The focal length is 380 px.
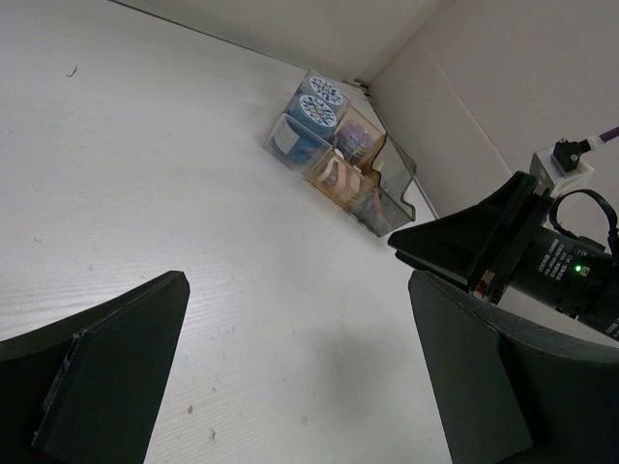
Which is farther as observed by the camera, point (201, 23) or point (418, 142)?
point (418, 142)

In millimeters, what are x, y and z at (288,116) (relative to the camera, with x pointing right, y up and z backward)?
(-29, 152, -474)

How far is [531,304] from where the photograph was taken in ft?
2.259

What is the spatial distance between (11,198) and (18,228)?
2.6cm

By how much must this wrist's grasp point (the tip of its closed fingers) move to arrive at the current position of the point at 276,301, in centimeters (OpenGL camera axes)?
(-3.1, -5.0, -24.3)

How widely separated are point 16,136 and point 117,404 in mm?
312

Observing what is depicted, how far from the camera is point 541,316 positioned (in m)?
0.678

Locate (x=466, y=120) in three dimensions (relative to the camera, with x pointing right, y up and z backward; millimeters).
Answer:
(305, 232, -743)

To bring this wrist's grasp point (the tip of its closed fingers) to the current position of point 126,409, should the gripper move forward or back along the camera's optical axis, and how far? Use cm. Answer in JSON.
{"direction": "back", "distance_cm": 4.8}

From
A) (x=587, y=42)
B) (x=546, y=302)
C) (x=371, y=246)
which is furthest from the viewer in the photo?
(x=587, y=42)

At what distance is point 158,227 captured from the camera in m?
0.348

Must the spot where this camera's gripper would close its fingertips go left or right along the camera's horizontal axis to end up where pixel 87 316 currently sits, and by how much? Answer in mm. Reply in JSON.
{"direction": "left", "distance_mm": 52}

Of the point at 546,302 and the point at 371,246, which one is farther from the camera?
the point at 371,246

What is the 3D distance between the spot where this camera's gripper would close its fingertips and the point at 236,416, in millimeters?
211

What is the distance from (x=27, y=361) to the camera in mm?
67

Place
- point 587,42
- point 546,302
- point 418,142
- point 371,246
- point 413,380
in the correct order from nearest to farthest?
point 546,302, point 413,380, point 371,246, point 587,42, point 418,142

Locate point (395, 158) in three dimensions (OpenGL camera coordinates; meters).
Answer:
(0.142, 0.136, -0.646)

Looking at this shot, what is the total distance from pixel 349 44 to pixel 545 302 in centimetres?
63.3

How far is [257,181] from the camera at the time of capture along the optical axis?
467mm

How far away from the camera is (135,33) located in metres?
0.464

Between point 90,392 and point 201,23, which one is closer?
point 90,392

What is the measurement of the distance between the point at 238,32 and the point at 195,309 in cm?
48.2

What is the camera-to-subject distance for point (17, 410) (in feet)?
0.214

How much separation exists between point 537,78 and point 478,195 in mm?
223

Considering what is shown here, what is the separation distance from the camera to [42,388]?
71 millimetres

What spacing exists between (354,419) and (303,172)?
31.5 centimetres

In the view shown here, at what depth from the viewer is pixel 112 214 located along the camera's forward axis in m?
0.327
